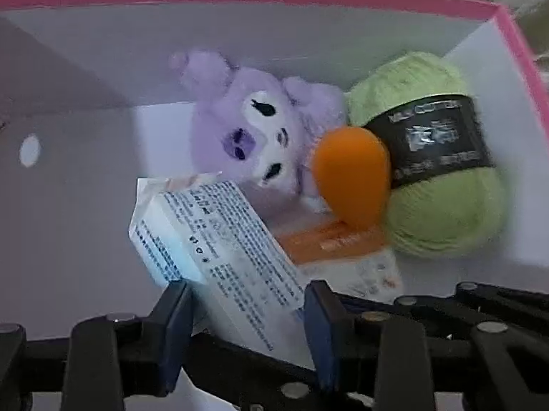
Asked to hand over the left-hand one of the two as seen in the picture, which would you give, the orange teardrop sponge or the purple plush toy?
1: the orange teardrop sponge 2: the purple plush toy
2
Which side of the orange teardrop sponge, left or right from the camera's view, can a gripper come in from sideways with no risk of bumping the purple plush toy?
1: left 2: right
2
